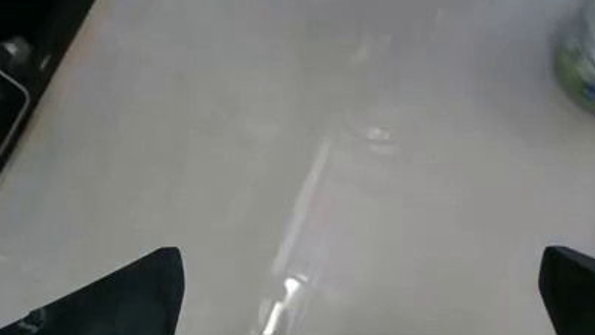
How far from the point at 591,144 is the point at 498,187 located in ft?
0.200

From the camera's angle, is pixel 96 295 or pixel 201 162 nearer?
pixel 96 295

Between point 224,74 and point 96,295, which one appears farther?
point 224,74

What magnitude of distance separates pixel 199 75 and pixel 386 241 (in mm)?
148

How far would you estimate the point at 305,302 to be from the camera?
0.830 feet

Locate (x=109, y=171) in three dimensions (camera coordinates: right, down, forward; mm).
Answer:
(-106, 2, 284)

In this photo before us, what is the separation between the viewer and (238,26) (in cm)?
30.8

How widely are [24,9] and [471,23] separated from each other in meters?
0.278

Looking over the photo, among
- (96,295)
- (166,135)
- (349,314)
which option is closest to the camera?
(96,295)

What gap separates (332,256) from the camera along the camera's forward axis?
0.259 m

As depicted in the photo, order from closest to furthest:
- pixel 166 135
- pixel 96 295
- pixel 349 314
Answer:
pixel 96 295 < pixel 349 314 < pixel 166 135

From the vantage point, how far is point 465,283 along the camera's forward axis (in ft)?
0.818

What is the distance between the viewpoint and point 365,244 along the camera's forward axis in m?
0.260

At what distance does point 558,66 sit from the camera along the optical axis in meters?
0.279

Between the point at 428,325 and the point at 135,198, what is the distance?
0.571 feet

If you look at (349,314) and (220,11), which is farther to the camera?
(220,11)

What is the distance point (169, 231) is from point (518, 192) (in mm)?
194

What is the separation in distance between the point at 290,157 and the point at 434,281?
0.104m

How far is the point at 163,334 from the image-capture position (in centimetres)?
9.4

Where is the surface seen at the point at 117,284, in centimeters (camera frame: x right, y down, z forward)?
(-3.1, 2.0, 8.4)

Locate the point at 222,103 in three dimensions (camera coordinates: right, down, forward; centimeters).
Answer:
(-4.4, -3.7, 29.2)

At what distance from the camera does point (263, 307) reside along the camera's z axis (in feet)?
0.833

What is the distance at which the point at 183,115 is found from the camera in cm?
29.1
